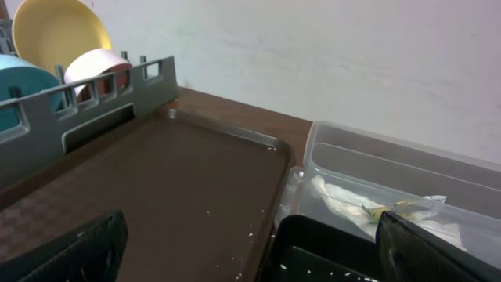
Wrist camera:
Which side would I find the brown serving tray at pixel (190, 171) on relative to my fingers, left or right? left
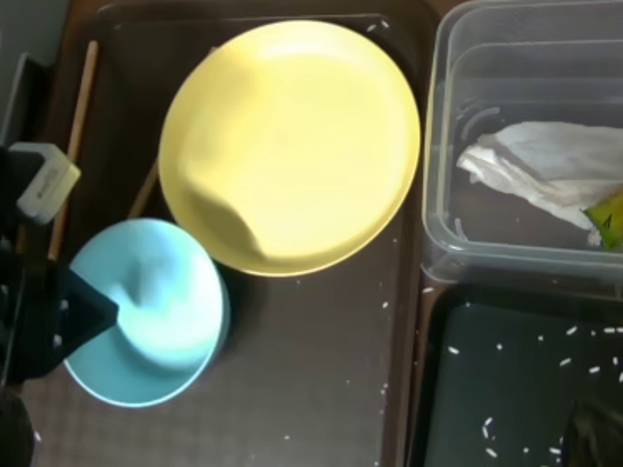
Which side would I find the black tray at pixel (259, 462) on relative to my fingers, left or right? left
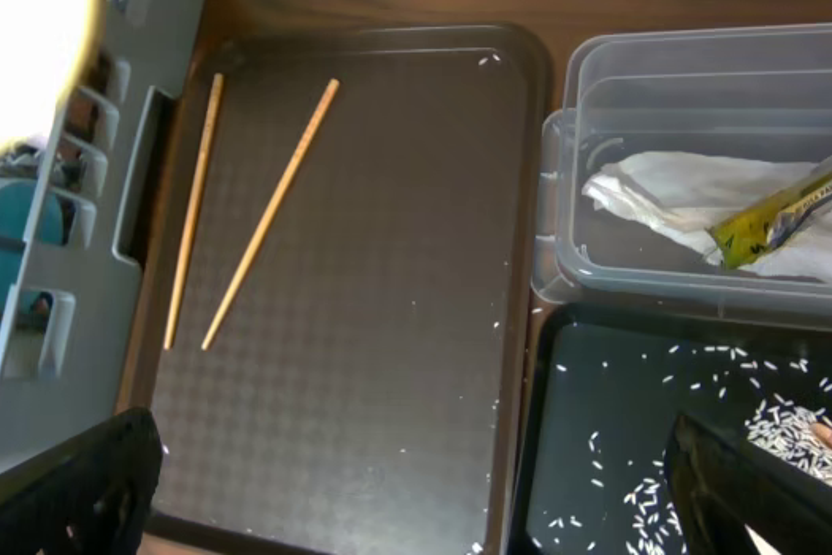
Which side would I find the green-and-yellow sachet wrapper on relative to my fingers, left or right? right
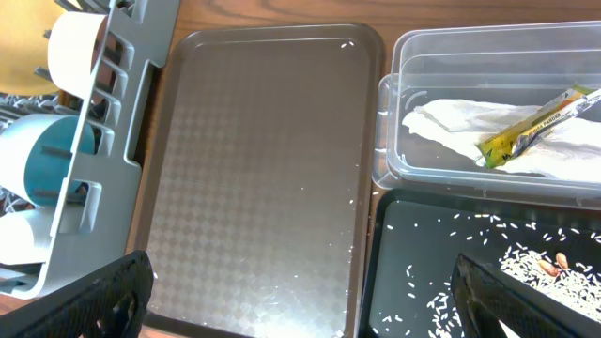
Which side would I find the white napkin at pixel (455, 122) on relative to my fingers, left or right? right
